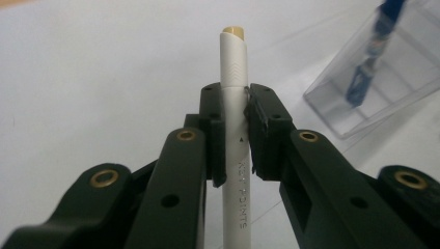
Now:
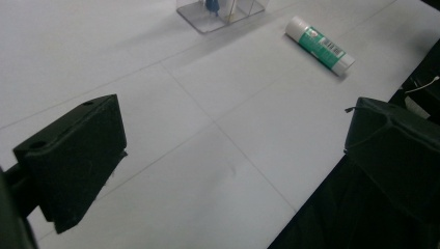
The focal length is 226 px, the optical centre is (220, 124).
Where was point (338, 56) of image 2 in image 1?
out of view
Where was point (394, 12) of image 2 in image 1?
out of view
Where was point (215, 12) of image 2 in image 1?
[353, 103]
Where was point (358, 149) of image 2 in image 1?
on the gripper
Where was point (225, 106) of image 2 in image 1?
out of view
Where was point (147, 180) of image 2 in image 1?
out of view
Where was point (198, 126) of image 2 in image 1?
out of view
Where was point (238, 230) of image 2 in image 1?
out of view
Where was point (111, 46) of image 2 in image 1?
hidden
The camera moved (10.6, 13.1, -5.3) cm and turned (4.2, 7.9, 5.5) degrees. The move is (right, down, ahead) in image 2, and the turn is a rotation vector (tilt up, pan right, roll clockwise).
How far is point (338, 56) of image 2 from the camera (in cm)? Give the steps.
In image 1: out of view, so can't triangulate
Estimated depth ~ 27.6 cm
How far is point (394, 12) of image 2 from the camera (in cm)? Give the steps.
In image 1: out of view, so can't triangulate
Estimated depth ~ 42.1 cm
